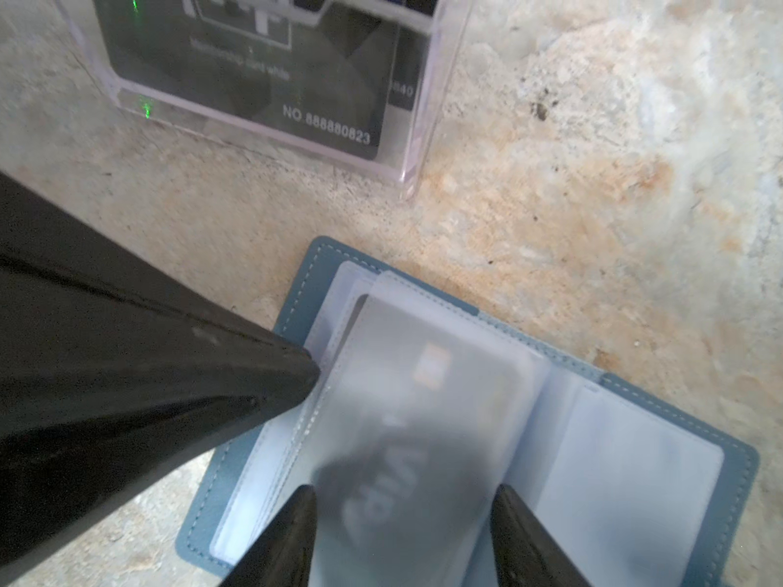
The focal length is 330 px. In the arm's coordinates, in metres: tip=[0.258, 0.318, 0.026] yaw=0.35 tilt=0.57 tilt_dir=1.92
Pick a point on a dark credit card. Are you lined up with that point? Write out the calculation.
Dark credit card: at (392, 458)
Spot straight below the gripper: (394, 502)
Error right in the image ~ 0.000 m
Error up in the image ~ 0.011 m
Image right, in the arm's axes = (cos(yaw), sin(yaw)) = (cos(0.35), sin(0.35)) = (0.939, 0.343)
Image up, in the arm's axes = (-sin(yaw), cos(yaw)) = (-0.343, 0.939)
Move = error right * image right + error up * image up = 0.000 * (0.939, 0.343) + 0.011 * (-0.343, 0.939) = (-0.004, 0.010) m
New position = tip + move = (0.258, 0.318) + (-0.004, 0.010) = (0.254, 0.328) m
Length of the move = sqrt((-0.004)**2 + 0.010**2) = 0.011 m
Lined up (within 0.02 m)? 0.011 < 0.02, so yes
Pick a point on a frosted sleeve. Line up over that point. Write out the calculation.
Frosted sleeve: at (387, 290)
Spot straight below the gripper: (394, 502)
Error right in the image ~ -0.002 m
Error up in the image ~ 0.058 m
Image right, in the arm's axes = (cos(yaw), sin(yaw)) = (cos(0.35), sin(0.35)) = (0.939, 0.343)
Image up, in the arm's axes = (-sin(yaw), cos(yaw)) = (-0.343, 0.939)
Move = error right * image right + error up * image up = -0.002 * (0.939, 0.343) + 0.058 * (-0.343, 0.939) = (-0.022, 0.054) m
New position = tip + move = (0.258, 0.318) + (-0.022, 0.054) = (0.236, 0.372) m
Length of the move = sqrt((-0.022)**2 + 0.054**2) = 0.058 m
Lined up before the move (within 0.02 m)? 0.058 >= 0.02, so no
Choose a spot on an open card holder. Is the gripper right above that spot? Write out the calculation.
Open card holder: at (739, 458)
Spot straight below the gripper: (394, 502)
Error right in the image ~ 0.112 m
Error up in the image ~ 0.008 m
Image right, in the arm's axes = (cos(yaw), sin(yaw)) = (cos(0.35), sin(0.35)) = (0.939, 0.343)
Image up, in the arm's axes = (-sin(yaw), cos(yaw)) = (-0.343, 0.939)
Move = error right * image right + error up * image up = 0.112 * (0.939, 0.343) + 0.008 * (-0.343, 0.939) = (0.102, 0.046) m
New position = tip + move = (0.258, 0.318) + (0.102, 0.046) = (0.360, 0.364) m
Length of the move = sqrt(0.102**2 + 0.046**2) = 0.112 m
Lined up (within 0.02 m)? 0.112 >= 0.02, so no
